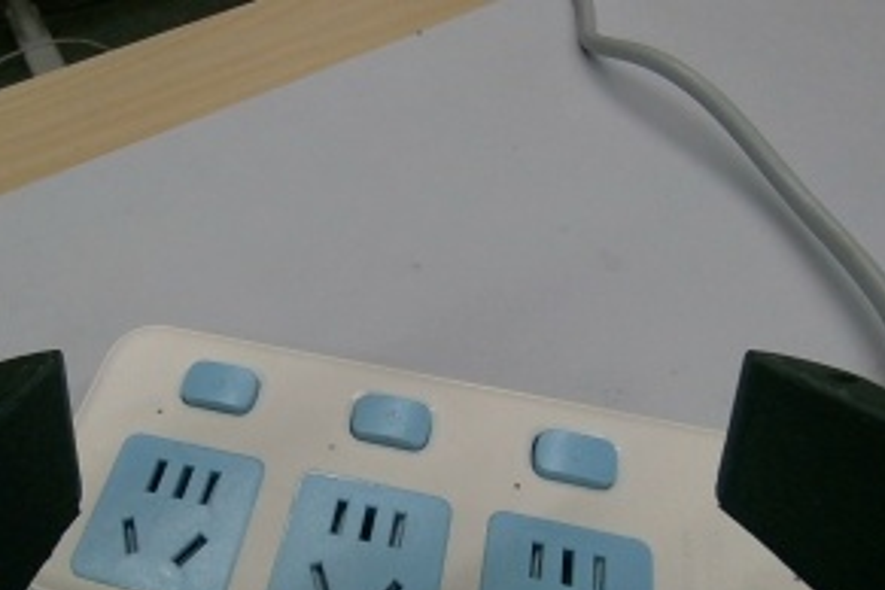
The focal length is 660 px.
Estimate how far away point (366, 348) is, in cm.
20.3
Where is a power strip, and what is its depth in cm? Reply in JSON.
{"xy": [451, 545], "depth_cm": 14.0}
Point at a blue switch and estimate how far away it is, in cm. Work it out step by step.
Position in the image: (576, 457)
Opposite edges: (532, 449), (616, 466)
Size in pixels = sqrt((616 - 532)^2 + (466 - 449)^2) = 86 px
True size ≈ 1.9 cm
Depth = focal length * true size / size in pixels = 660 * 1.9 / 86 = 14.6 cm
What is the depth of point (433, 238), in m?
0.227
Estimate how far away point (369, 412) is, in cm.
15.5
